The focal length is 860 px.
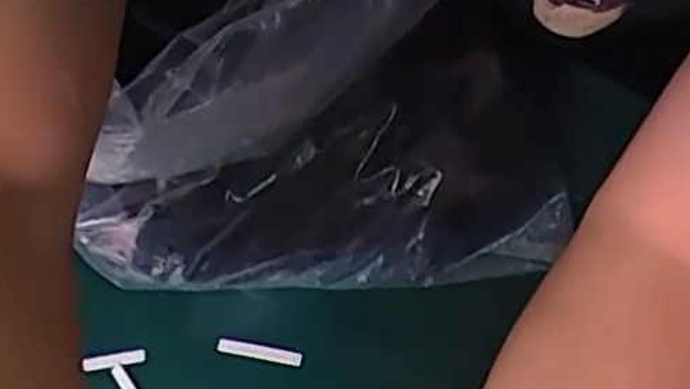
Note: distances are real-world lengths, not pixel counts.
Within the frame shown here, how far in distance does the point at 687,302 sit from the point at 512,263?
10.8cm

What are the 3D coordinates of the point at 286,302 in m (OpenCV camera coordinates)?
(-0.030, 0.055, 0.440)

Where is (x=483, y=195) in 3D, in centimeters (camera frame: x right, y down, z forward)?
(6.6, 0.0, 41.0)

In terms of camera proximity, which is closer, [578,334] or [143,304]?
[578,334]

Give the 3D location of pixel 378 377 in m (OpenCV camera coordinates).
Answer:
(0.016, 0.089, 0.416)

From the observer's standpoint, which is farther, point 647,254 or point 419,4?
point 419,4

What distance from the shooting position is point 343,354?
421 mm

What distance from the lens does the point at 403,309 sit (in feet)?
1.388

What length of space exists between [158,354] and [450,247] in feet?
0.536

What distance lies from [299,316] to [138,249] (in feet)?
0.324

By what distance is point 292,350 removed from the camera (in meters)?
0.432

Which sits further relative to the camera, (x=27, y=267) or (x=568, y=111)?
(x=568, y=111)

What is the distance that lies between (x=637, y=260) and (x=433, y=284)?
118 millimetres

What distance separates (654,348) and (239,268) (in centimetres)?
18.5

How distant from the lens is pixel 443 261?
1.387 feet

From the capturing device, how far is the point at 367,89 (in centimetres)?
39.5

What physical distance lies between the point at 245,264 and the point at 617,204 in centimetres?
16.7

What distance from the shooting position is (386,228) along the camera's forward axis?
0.407 meters

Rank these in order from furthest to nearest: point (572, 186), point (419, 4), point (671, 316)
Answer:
point (572, 186) > point (419, 4) > point (671, 316)

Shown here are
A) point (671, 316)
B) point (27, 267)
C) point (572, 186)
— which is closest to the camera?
point (27, 267)

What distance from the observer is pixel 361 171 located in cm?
39.4

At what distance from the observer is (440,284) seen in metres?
0.423

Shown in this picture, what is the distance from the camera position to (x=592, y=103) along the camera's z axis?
44.2cm
